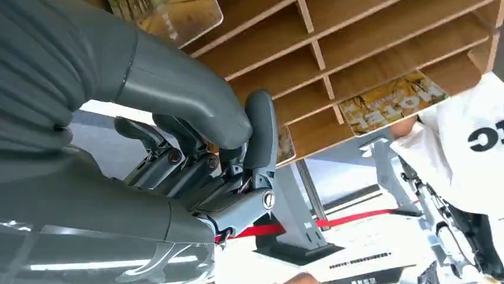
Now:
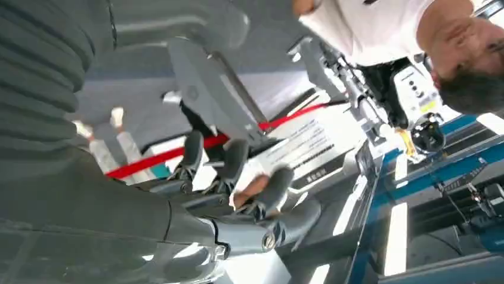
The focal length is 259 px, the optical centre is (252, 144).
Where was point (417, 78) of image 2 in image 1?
out of view
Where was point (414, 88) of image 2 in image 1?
out of view
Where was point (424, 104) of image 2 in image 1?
out of view
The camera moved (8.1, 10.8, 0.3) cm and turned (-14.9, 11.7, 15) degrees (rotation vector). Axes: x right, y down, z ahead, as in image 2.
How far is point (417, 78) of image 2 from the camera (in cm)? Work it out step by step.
Match in image 1: out of view, so can't triangulate
Depth by eye ≈ 173.3 cm
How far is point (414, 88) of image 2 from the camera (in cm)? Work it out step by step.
Match in image 1: out of view, so can't triangulate
Depth by eye ≈ 173.6 cm
